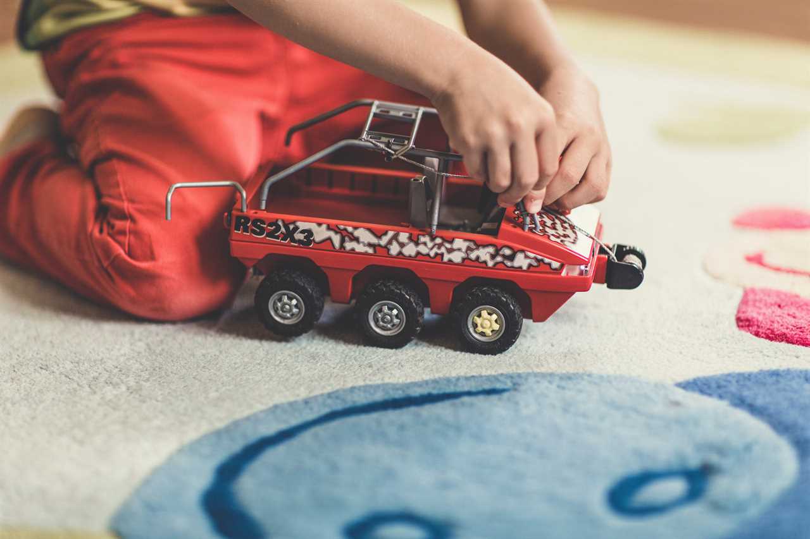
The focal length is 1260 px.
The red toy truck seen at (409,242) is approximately 12.9 centimeters in width.
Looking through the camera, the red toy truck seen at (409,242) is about 66.9 centimeters away.
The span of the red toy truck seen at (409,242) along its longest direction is 26.0 centimeters.
